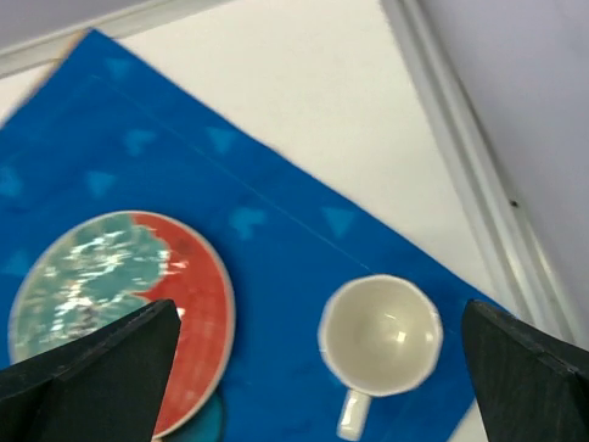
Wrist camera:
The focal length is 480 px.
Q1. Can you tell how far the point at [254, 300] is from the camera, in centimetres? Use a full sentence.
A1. Along the camera's viewing axis, the point at [254, 300] is 45.6 cm out.

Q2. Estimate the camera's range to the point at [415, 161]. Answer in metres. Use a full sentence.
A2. Along the camera's viewing axis, the point at [415, 161] is 0.474 m out.

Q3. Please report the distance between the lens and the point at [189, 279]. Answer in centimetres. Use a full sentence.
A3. Looking through the camera, the point at [189, 279] is about 45.8 cm away.

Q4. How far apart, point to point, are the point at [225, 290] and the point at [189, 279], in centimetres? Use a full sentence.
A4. A string stretched from the point at [225, 290] to the point at [189, 279] would measure 4.2 cm.

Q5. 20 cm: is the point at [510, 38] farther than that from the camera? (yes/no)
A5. yes

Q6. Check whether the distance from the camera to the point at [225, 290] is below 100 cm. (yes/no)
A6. yes

